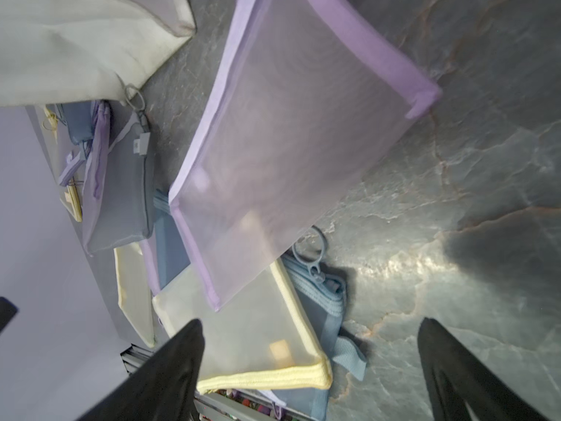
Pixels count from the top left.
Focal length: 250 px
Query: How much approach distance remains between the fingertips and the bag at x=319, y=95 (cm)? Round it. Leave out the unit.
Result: 8
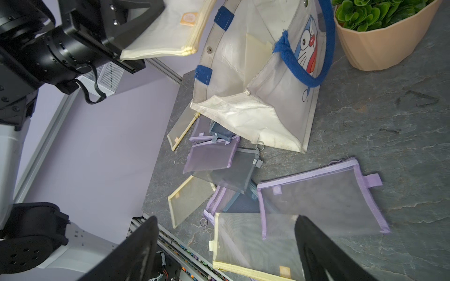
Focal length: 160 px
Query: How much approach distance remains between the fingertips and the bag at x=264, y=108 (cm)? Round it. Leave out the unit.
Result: 19
